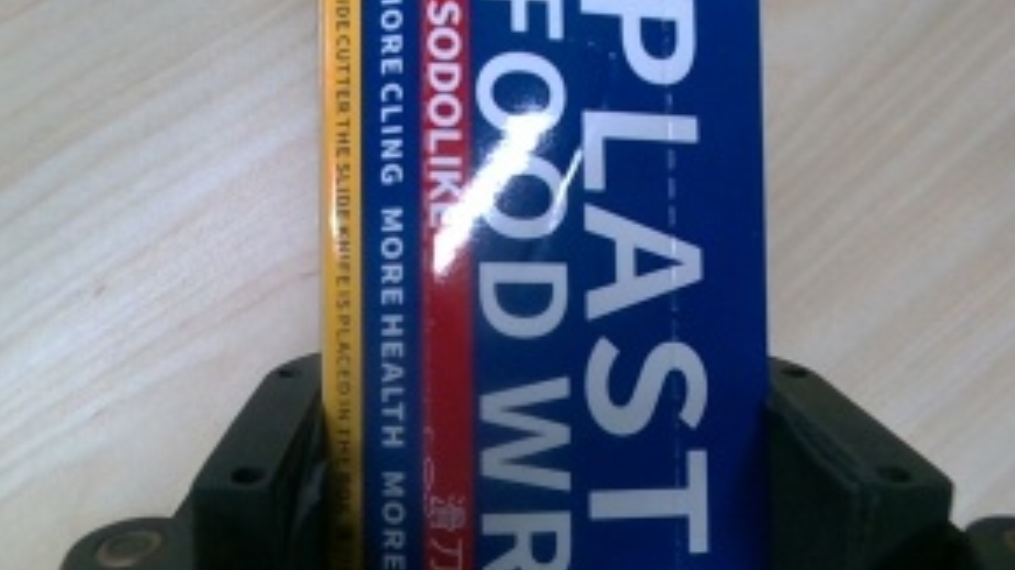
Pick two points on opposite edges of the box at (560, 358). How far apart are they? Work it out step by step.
True span ≈ 5.3 cm
Opposite edges: (327, 361), (764, 357)
Apparent span = √((764 - 327)² + (361 - 357)²) = 437 px
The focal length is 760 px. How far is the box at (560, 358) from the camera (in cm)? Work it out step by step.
Distance from the camera = focal length × true span / apparent span = 760 × 5.3 / 437 = 9.2 cm
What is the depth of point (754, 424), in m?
0.09
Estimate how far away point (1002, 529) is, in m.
0.07
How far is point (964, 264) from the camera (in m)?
0.20
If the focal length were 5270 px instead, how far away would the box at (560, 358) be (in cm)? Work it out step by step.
Distance from the camera = focal length × true span / apparent span = 5270 × 5.3 / 437 = 63.9 cm
